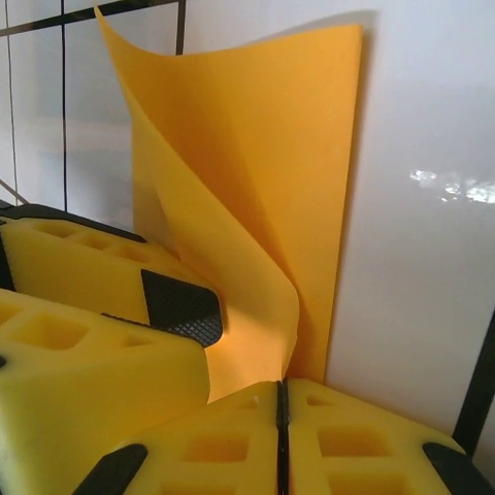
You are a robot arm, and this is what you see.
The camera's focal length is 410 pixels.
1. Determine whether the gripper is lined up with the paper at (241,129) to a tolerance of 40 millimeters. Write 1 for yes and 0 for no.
0
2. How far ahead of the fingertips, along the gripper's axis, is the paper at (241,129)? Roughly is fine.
The paper at (241,129) is 3 centimeters ahead.
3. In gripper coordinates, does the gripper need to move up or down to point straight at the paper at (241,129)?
Go up.
